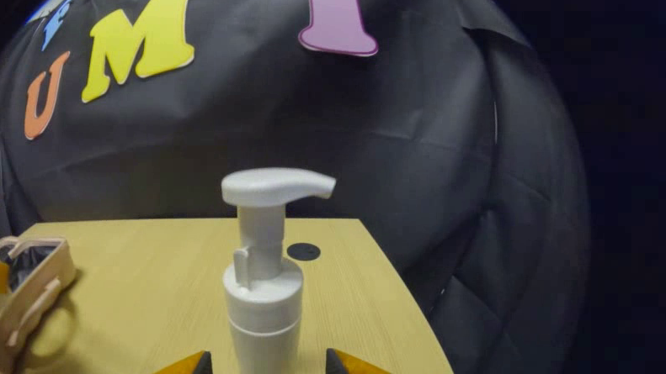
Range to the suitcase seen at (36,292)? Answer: 18.2 cm.
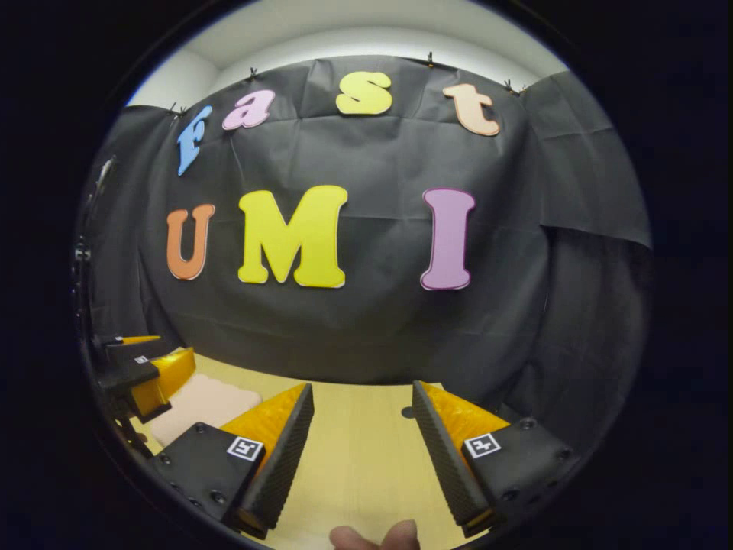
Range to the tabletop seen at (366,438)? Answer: 51.9 cm.
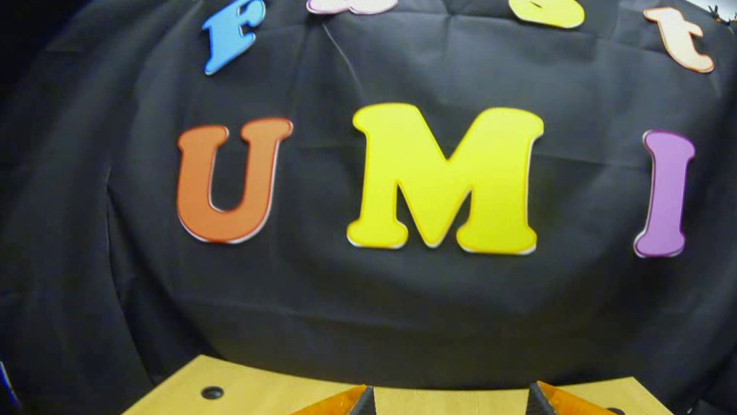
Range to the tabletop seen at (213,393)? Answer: 49.8 cm.
